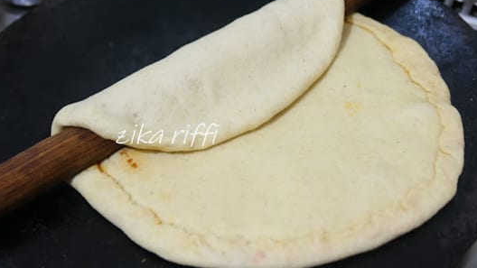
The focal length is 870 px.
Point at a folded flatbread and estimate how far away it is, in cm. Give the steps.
Position in the image: (296, 166)
Endpoints: (116, 224), (459, 115)
Size in the image = sqrt((459 - 116)**2 + (224 - 115)**2) = 360 px
Real size ~ 25.6 cm
Distance from the camera = focal length * real size / size in the image = 870 * 25.6 / 360 = 61.9 cm
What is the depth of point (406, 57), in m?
0.707
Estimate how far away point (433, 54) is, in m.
0.714
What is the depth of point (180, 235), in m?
0.584
